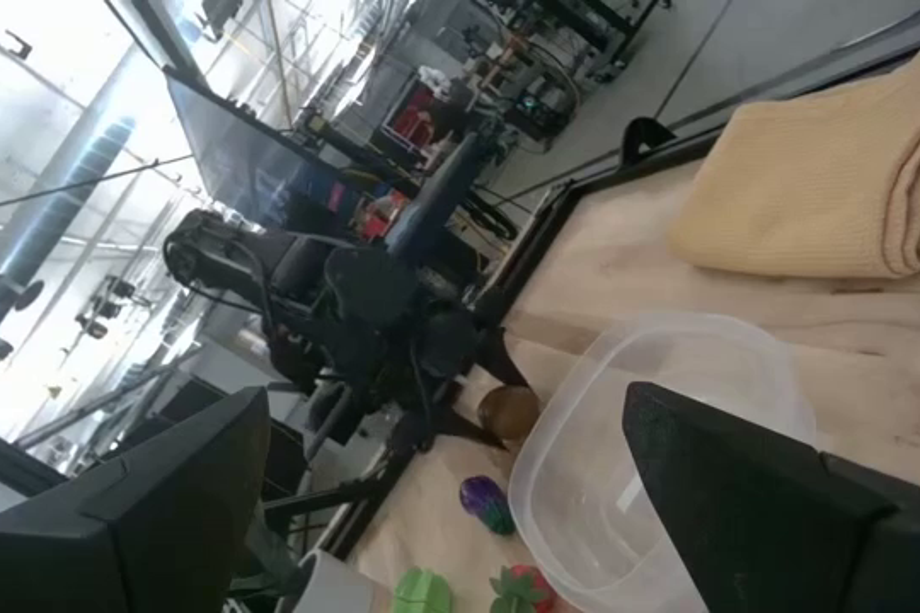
Question: Q: lateral offset of the orange cloth located at [811, 205] from the end effector's fingertips.
1. left 23 cm 2. right 23 cm
Answer: 2. right 23 cm

Question: Would the orange cloth located at [811, 205] remain out ahead of the end effector after it moves 13 cm forward?
1. Yes 2. No
Answer: 1. Yes

